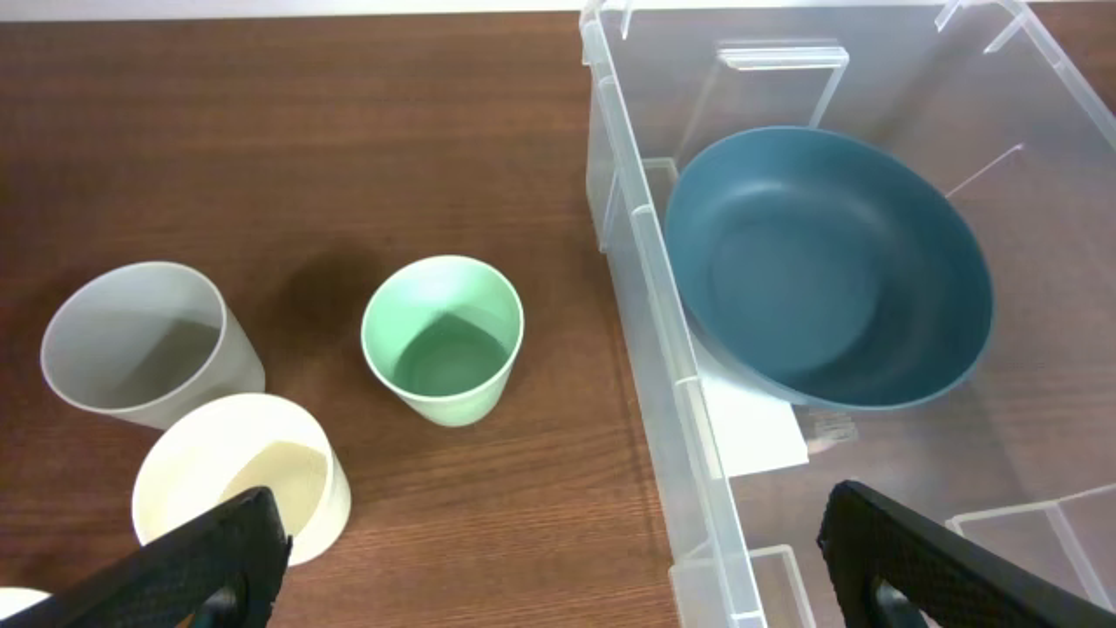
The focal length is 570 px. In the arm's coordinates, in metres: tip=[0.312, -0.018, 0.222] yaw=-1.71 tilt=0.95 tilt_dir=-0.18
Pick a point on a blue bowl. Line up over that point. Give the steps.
Blue bowl: pixel (825, 262)
Spot straight below the gripper: (525, 584)
Gap right in the image ≈ 0.209 m
Gap up in the image ≈ 0.212 m
Image right, in the arm's axes = (cos(yaw), sin(yaw)) = (cos(-1.71), sin(-1.71)) = (-0.139, -0.990)
Image up, in the arm's axes = (-sin(yaw), cos(yaw)) = (0.990, -0.139)
Move = gap right × image right + gap up × image up = 0.209 × (-0.139, -0.990) + 0.212 × (0.990, -0.139) = (0.181, -0.236) m
Goal = tip + move = (0.312, -0.018) + (0.181, -0.236) = (0.493, -0.254) m
Distance to move = √(0.181² + (-0.236)²) = 0.297 m
Already lined up (within 0.02 m)? 0.297 ≥ 0.02, so no
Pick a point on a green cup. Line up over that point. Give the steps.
Green cup: pixel (443, 337)
Spot straight below the gripper: (525, 584)
Gap right in the image ≈ -0.054 m
Gap up in the image ≈ 0.134 m
Image right, in the arm's axes = (cos(yaw), sin(yaw)) = (cos(-1.71), sin(-1.71)) = (-0.139, -0.990)
Image up, in the arm's axes = (-sin(yaw), cos(yaw)) = (0.990, -0.139)
Move = gap right × image right + gap up × image up = -0.054 × (-0.139, -0.990) + 0.134 × (0.990, -0.139) = (0.140, 0.035) m
Goal = tip + move = (0.312, -0.018) + (0.140, 0.035) = (0.452, 0.017) m
Distance to move = √(0.140² + 0.035²) = 0.144 m
Already lined up (within 0.02 m)? 0.144 ≥ 0.02, so no
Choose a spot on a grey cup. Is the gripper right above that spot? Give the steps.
Grey cup: pixel (143, 341)
Spot straight below the gripper: (525, 584)
Gap right in the image ≈ -0.211 m
Gap up in the image ≈ 0.113 m
Image right, in the arm's axes = (cos(yaw), sin(yaw)) = (cos(-1.71), sin(-1.71)) = (-0.139, -0.990)
Image up, in the arm's axes = (-sin(yaw), cos(yaw)) = (0.990, -0.139)
Move = gap right × image right + gap up × image up = -0.211 × (-0.139, -0.990) + 0.113 × (0.990, -0.139) = (0.141, 0.193) m
Goal = tip + move = (0.312, -0.018) + (0.141, 0.193) = (0.453, 0.175) m
Distance to move = √(0.141² + 0.193²) = 0.239 m
Lined up (within 0.02 m)? 0.239 ≥ 0.02, so no
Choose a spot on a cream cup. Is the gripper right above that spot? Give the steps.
Cream cup: pixel (236, 477)
Spot straight below the gripper: (525, 584)
Gap right in the image ≈ -0.151 m
Gap up in the image ≈ 0.046 m
Image right, in the arm's axes = (cos(yaw), sin(yaw)) = (cos(-1.71), sin(-1.71)) = (-0.139, -0.990)
Image up, in the arm's axes = (-sin(yaw), cos(yaw)) = (0.990, -0.139)
Move = gap right × image right + gap up × image up = -0.151 × (-0.139, -0.990) + 0.046 × (0.990, -0.139) = (0.067, 0.143) m
Goal = tip + move = (0.312, -0.018) + (0.067, 0.143) = (0.379, 0.125) m
Distance to move = √(0.067² + 0.143²) = 0.158 m
Lined up (within 0.02 m)? 0.158 ≥ 0.02, so no
